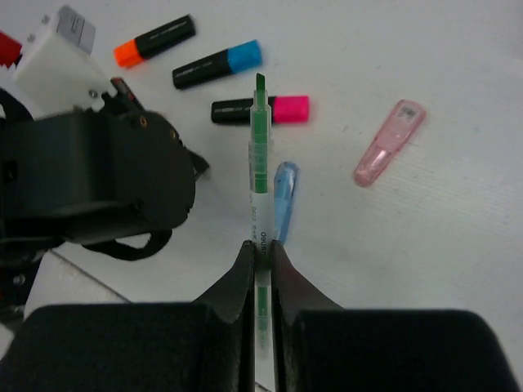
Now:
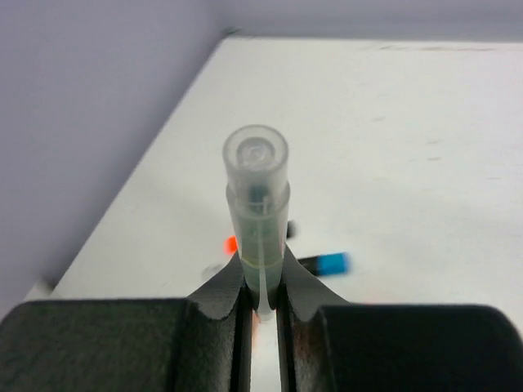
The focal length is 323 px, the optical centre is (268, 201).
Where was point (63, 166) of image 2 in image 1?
out of view
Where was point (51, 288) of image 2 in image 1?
out of view
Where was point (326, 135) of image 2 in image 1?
out of view
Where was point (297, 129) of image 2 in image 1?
out of view
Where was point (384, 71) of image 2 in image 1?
out of view
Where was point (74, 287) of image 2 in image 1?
out of view
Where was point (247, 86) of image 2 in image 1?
out of view
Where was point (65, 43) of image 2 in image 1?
out of view
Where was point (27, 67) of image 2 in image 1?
out of view
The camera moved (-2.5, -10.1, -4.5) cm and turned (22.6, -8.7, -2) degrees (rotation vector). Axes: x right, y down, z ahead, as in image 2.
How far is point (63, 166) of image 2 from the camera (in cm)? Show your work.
Match in image 1: out of view, so can't triangulate
Estimated depth ≈ 65.7 cm
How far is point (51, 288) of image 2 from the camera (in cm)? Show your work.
Match in image 1: out of view, so can't triangulate
Estimated depth ≈ 68.1 cm
